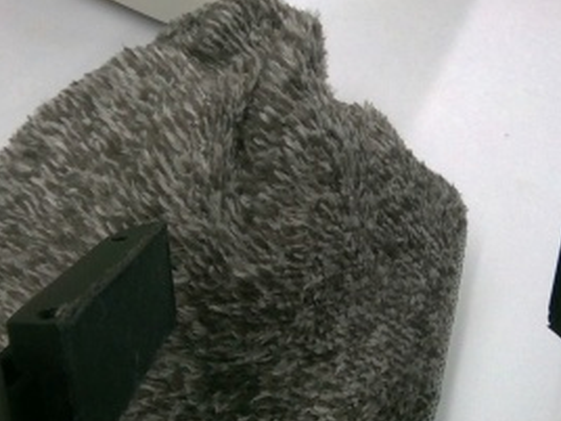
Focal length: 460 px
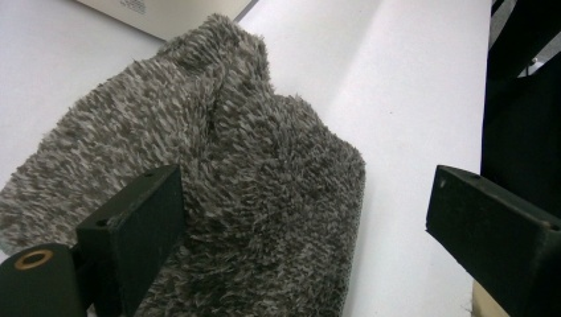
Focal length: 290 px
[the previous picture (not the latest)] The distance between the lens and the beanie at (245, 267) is 10.7 centimetres.
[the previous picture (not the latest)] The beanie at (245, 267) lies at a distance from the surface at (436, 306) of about 6.4 centimetres.
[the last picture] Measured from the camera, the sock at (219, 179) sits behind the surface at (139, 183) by 2.8 centimetres.
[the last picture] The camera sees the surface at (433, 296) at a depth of 15.1 centimetres.
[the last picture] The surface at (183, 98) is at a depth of 10.7 centimetres.
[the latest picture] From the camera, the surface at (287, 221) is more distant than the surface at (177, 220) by 2.2 centimetres.
